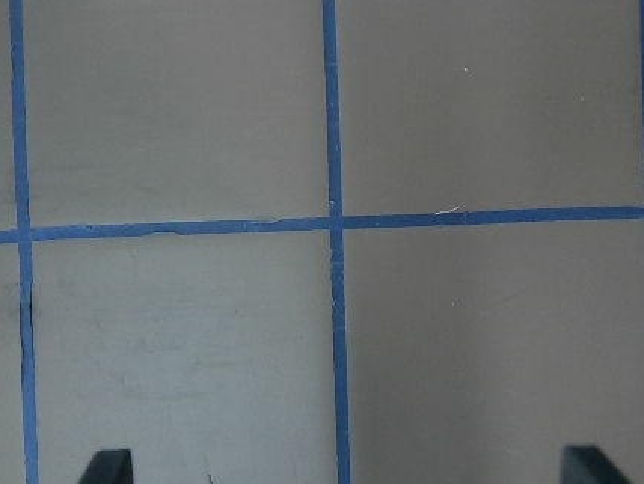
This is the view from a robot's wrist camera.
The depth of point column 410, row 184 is 0.535 meters.
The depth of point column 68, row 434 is 0.536 meters.
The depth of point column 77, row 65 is 0.524 meters.
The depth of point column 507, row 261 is 0.540 meters.
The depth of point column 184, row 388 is 0.537 meters.
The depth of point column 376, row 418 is 0.542 meters.
